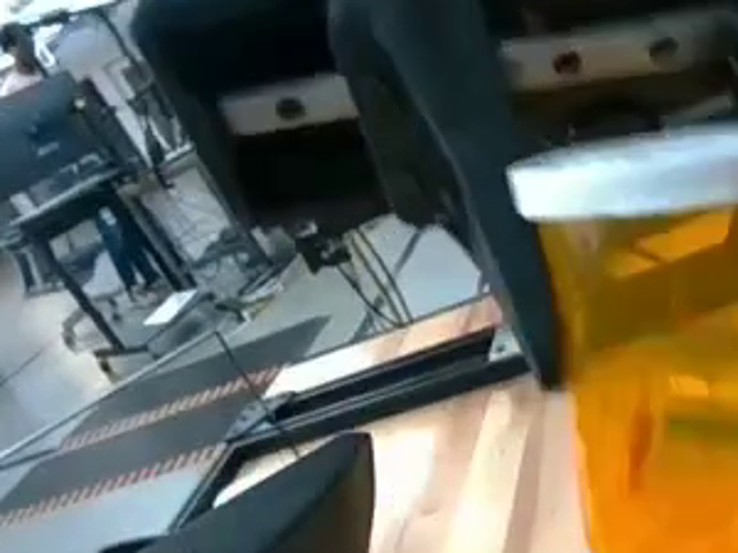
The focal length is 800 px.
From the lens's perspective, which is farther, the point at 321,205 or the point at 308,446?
the point at 308,446

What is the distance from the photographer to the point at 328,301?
3.850m

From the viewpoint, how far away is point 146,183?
443.5 cm

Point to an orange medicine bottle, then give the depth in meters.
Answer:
(682, 421), 0.109 meters

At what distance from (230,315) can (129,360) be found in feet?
1.975

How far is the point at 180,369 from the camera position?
4.053 m

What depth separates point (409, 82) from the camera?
14.5cm

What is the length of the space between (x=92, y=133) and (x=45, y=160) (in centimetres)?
26.5

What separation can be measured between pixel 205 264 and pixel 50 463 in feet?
4.280

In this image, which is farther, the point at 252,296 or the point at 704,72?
the point at 252,296

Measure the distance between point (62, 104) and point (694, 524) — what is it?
4.443 m

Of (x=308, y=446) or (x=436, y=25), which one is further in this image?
(x=308, y=446)

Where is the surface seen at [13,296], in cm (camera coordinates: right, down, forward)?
(-219.9, 14.1, 551.6)

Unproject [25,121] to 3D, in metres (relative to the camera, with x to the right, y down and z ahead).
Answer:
(-1.561, -0.710, 4.108)

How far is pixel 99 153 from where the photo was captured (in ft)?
14.115

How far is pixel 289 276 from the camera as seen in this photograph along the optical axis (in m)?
4.481

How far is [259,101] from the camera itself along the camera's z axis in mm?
176

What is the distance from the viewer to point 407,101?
0.150m
